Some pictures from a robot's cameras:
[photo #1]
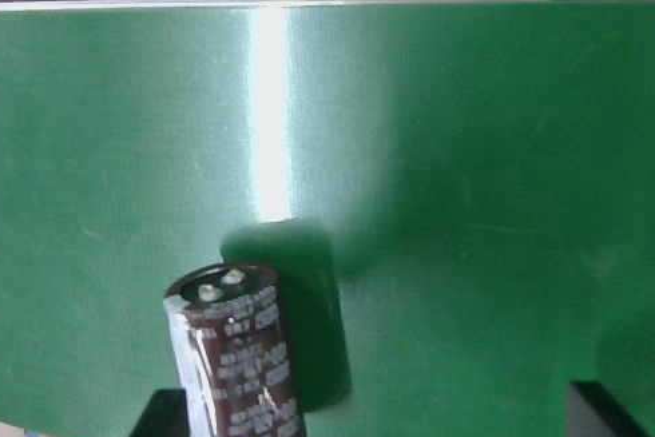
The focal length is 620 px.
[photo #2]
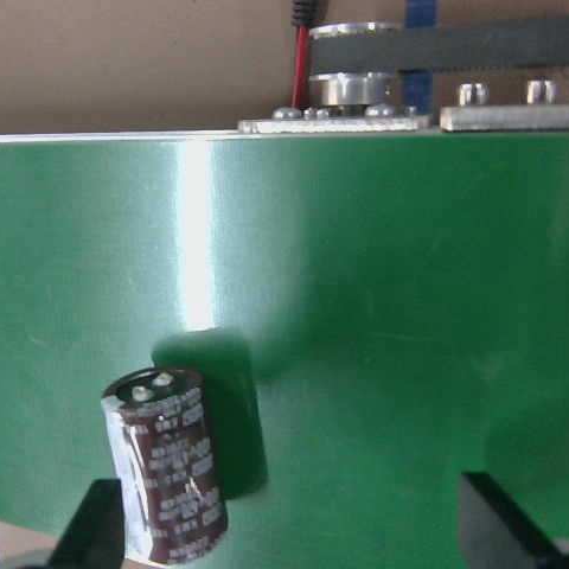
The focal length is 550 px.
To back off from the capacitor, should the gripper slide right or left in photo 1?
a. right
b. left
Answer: a.
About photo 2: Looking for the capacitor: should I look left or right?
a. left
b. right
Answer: a.
